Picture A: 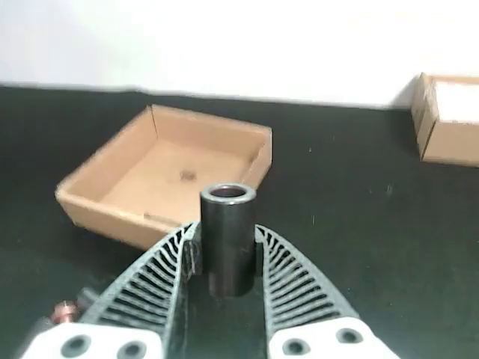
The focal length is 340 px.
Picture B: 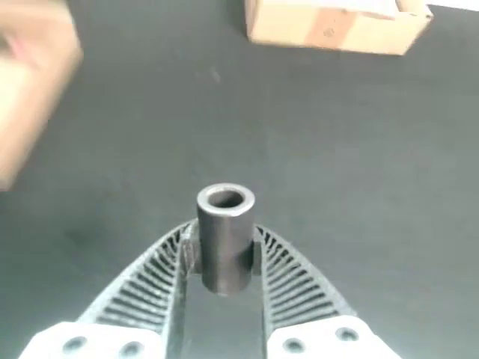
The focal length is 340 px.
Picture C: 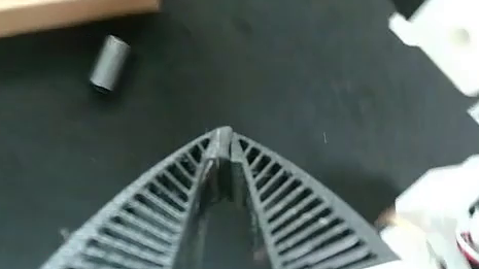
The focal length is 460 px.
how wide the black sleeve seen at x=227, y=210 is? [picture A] 1.9 centimeters
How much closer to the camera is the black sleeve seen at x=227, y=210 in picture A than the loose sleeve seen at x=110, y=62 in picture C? 20.3 centimeters
